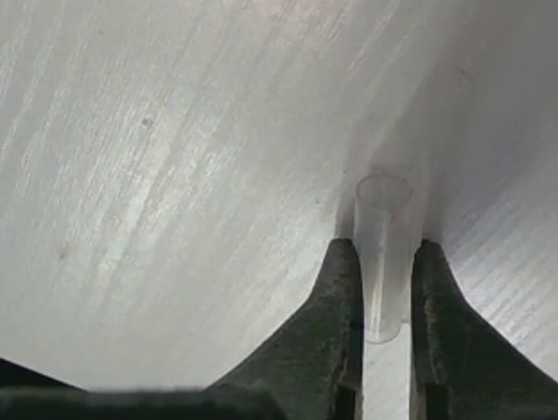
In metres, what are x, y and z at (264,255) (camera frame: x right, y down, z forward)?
(-0.003, 0.010, 0.158)

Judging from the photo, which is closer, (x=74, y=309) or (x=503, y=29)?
(x=503, y=29)

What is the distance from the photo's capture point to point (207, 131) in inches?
5.45

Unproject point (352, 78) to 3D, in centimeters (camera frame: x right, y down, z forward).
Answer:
(1.3, -2.3, 12.3)

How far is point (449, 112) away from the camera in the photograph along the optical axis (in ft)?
0.404

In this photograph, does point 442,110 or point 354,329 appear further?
point 442,110

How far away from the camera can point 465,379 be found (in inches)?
3.02

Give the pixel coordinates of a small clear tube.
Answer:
[386,234]

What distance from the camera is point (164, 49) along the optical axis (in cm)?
12.8

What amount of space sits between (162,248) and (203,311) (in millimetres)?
21

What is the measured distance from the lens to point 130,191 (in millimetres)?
154

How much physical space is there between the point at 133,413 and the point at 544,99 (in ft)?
0.331

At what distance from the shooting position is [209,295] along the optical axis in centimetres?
17.1

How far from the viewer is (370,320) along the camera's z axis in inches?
6.48

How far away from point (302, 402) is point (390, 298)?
9.0 centimetres

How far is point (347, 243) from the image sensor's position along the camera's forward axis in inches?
5.44

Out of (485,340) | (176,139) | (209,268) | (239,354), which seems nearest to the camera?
(485,340)

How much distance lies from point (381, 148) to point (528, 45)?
0.112 ft
